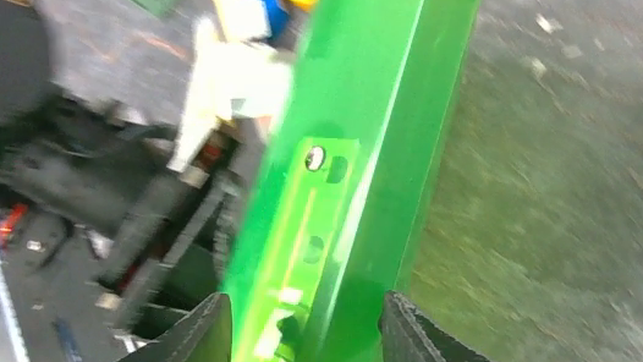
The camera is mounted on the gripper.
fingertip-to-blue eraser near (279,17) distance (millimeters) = 291
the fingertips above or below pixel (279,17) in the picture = below
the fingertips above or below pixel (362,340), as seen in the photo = above
